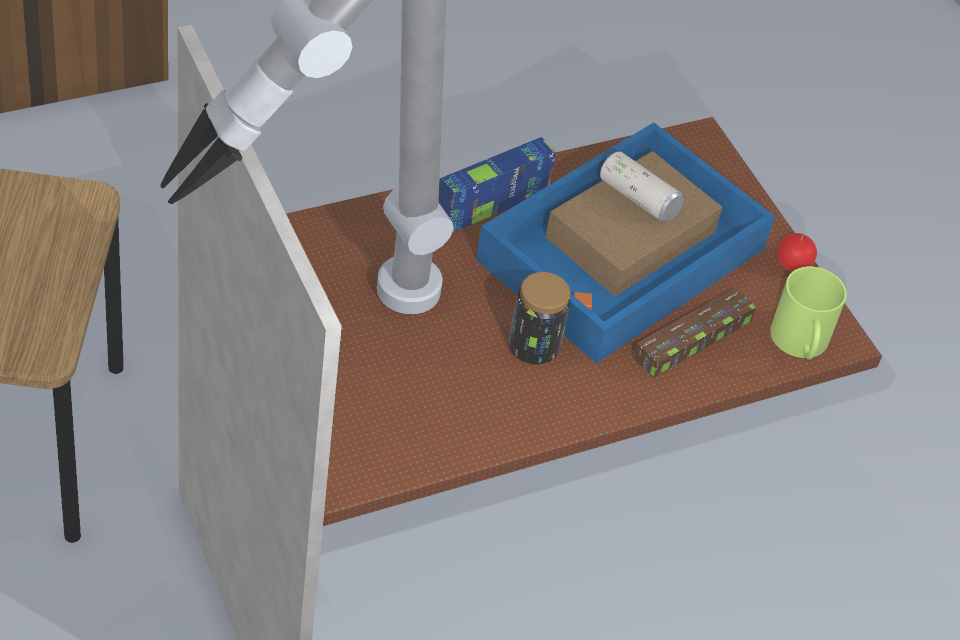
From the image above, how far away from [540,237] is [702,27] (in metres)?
1.591

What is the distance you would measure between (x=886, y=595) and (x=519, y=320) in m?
1.069

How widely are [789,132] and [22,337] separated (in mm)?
1893

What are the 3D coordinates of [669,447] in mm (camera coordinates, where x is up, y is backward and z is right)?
(-238, -3625, 354)

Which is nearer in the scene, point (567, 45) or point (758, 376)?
point (758, 376)

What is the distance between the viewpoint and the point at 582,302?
2.890 metres

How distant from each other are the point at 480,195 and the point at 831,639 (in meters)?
1.052

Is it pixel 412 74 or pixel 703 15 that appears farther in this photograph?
pixel 703 15

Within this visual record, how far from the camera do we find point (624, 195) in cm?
299.6

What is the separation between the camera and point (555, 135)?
414.9cm

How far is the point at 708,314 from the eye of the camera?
289.5 centimetres

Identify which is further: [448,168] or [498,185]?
[448,168]

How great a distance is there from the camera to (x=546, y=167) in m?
3.025

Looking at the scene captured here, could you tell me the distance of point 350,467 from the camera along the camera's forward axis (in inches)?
105.44

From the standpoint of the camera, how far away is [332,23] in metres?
2.363

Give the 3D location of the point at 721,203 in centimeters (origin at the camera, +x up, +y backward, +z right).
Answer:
(18.3, -305.4, 38.0)

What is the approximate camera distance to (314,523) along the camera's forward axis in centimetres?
260.9
